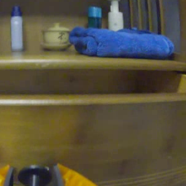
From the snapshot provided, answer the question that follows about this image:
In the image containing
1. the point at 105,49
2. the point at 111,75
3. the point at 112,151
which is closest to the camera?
the point at 112,151

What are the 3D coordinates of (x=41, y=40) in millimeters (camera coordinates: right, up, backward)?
(-153, 189, -589)

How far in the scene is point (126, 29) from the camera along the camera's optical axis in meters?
0.483

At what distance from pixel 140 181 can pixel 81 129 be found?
97 mm

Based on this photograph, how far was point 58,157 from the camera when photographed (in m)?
0.144

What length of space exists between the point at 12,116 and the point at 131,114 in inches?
3.39

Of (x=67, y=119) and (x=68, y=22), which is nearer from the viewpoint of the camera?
(x=67, y=119)

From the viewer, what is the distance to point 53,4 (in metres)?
0.569

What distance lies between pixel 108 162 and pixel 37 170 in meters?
0.060

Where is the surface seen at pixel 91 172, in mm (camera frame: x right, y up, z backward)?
(3, -76, -158)

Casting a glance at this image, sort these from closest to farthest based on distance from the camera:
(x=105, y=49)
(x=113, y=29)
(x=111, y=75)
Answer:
1. (x=105, y=49)
2. (x=111, y=75)
3. (x=113, y=29)

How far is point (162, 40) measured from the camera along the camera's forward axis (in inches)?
14.15

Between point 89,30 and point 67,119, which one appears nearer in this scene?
point 67,119

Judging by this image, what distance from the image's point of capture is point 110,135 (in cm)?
15.1

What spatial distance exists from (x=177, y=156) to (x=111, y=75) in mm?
265

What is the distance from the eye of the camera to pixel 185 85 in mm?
311

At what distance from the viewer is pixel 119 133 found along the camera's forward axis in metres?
0.152

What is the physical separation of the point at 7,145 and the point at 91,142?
0.202ft

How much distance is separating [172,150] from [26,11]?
22.86 inches

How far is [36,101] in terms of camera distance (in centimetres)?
12.8

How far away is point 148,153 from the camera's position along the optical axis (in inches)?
6.64

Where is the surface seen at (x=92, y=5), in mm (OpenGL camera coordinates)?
(15, 326, -604)

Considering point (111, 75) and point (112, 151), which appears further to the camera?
point (111, 75)
